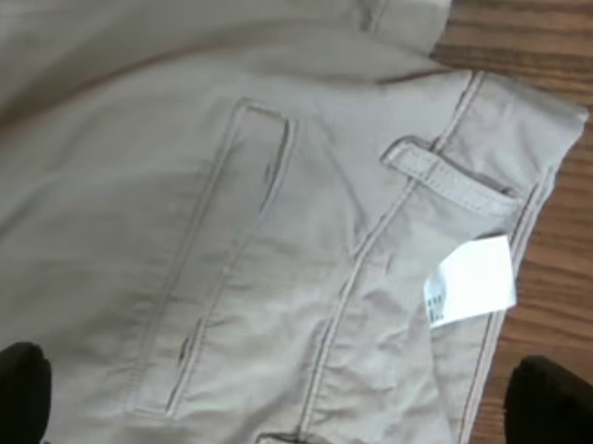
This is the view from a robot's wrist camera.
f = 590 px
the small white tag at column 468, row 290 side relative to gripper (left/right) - right
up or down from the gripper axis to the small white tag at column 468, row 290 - down
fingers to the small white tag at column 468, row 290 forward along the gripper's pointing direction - 14.5 centimeters
